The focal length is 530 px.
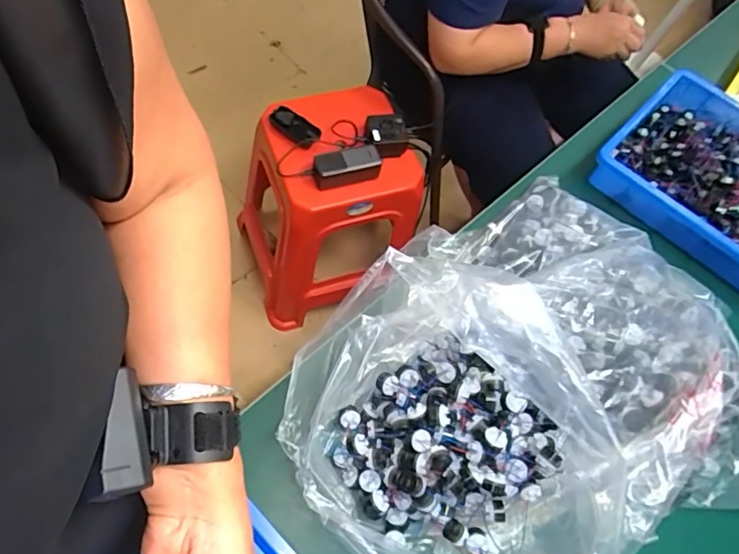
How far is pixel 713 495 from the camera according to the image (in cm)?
61.9

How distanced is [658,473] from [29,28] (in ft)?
1.97

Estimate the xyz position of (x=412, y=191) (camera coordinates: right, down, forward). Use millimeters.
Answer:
(83, -176, 1129)

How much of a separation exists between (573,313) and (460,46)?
70.8 cm

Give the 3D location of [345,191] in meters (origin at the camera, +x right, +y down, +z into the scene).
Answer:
(-0.052, -0.168, 1.058)

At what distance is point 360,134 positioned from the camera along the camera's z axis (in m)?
1.13

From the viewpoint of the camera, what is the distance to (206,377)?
1.007 ft

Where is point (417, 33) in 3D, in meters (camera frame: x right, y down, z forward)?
(0.090, -0.491, 1.110)

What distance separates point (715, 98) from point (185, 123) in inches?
34.67

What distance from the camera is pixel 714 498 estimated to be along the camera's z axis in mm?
622

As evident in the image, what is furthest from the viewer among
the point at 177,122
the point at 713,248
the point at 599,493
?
the point at 713,248

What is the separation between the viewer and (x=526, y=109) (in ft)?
3.73

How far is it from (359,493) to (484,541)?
12.9 centimetres

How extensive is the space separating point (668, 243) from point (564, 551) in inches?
18.29

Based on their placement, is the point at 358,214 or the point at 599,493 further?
the point at 358,214

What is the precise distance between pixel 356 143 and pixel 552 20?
0.42 m

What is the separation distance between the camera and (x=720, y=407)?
564 millimetres

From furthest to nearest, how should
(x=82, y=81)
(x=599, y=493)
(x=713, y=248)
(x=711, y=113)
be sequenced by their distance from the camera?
(x=711, y=113)
(x=713, y=248)
(x=599, y=493)
(x=82, y=81)

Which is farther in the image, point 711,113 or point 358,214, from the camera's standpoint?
point 358,214

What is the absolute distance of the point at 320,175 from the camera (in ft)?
3.40

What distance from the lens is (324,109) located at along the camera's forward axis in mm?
1160

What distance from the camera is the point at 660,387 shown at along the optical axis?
558 mm

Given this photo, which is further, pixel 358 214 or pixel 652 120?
pixel 358 214
